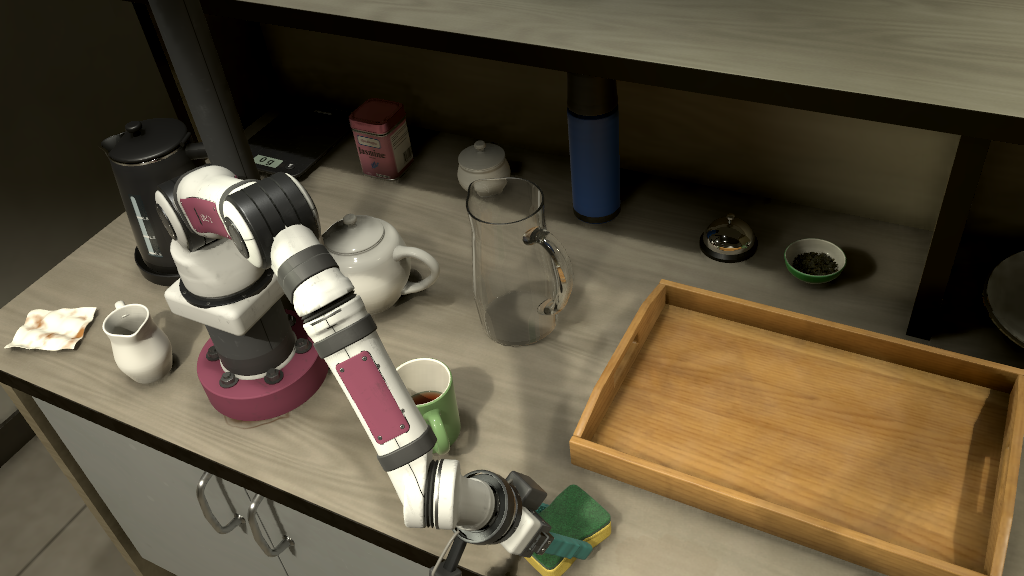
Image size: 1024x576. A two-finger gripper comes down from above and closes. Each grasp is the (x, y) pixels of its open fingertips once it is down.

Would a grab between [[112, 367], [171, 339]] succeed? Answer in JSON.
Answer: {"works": false, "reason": "slips"}

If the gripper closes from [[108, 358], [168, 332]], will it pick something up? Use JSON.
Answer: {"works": true}

